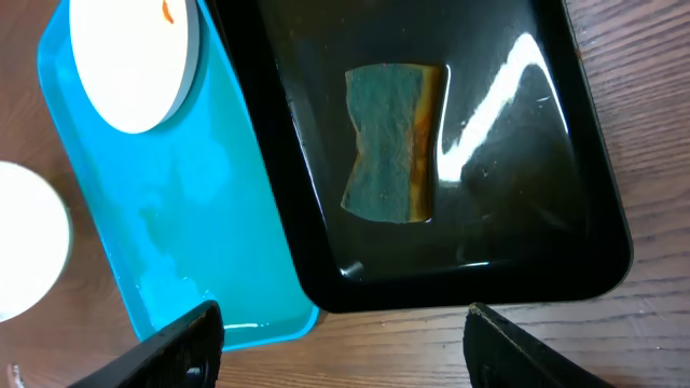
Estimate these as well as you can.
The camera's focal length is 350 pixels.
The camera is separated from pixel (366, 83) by 21 centimetres.
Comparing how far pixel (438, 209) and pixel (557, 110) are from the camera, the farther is pixel (438, 209).
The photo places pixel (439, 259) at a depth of 23 centimetres.
